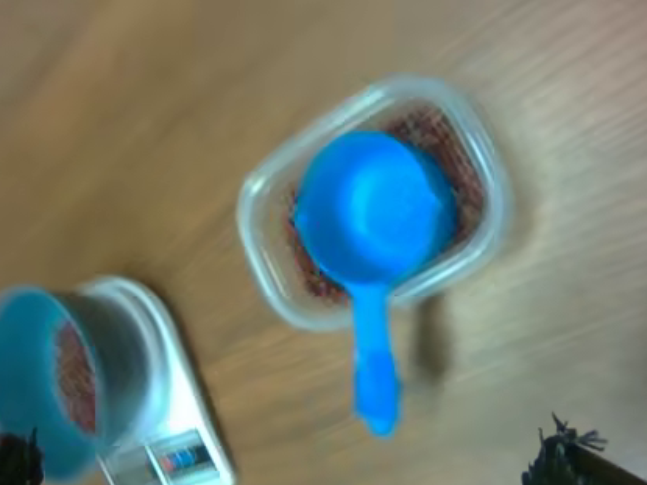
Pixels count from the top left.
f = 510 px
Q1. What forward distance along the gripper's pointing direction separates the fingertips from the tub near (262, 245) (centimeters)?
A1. About 24.5 cm

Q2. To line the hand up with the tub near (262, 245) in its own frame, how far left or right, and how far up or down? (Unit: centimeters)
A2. 2.0 cm left, 5.1 cm down

